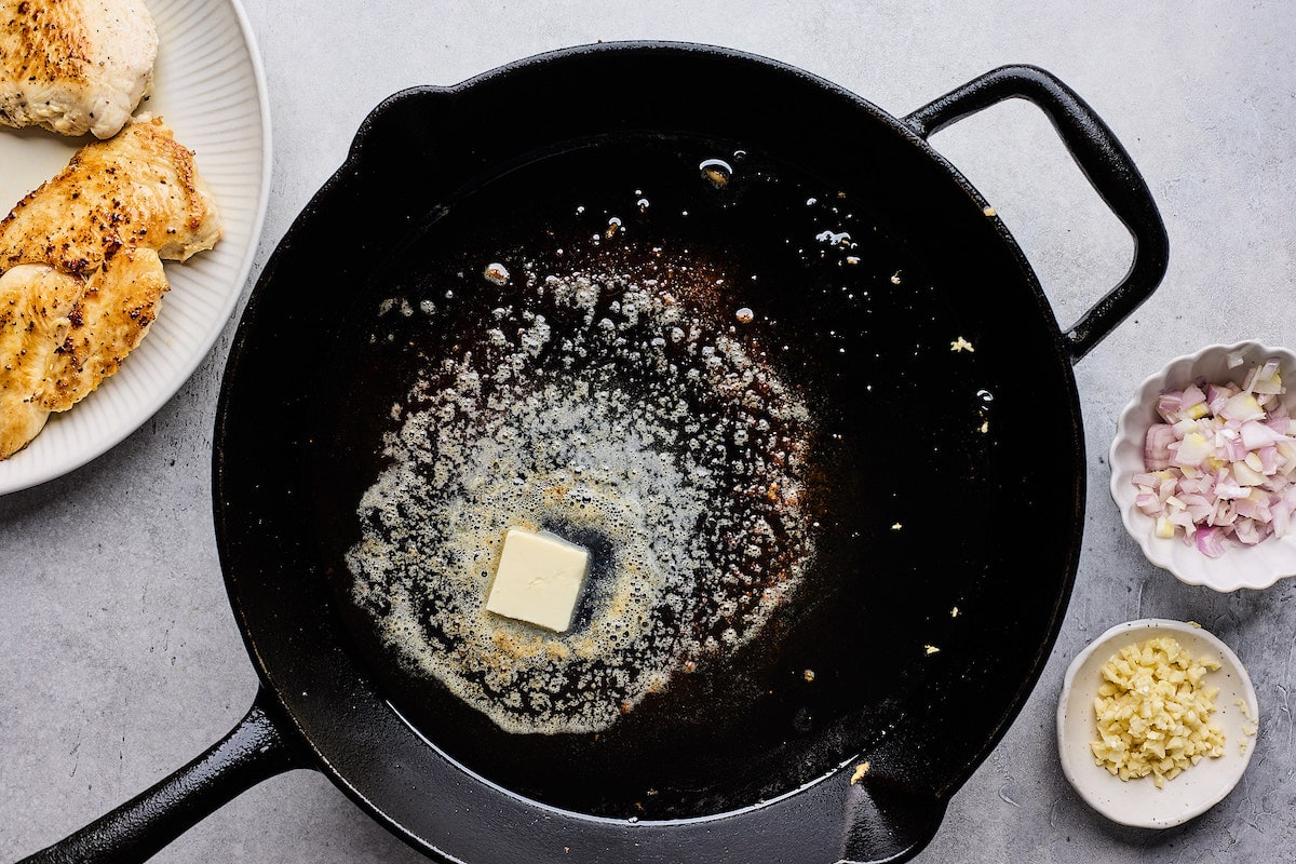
The 3D distance between the minced garlic at [1155, 712] and the pat of butter at [538, 579] comes to 0.22 m.
Along the camera's viewing axis, the minced garlic at [1155, 712] is 0.40 m out.
In this image, the depth of the pat of butter at [538, 579] is roughly 0.40 m.
The distance separating the point at [413, 26] and the small white bowl at [1141, 790] is roughly 0.39 m.
The real-world distance between the point at [238, 688] and the point at [797, 166] is approximately 0.28 m.
In this image, the depth of the small white bowl at [1141, 790] is roughly 0.41 m.
From where the picture was taken, the point at [238, 688] is about 0.42 m away.
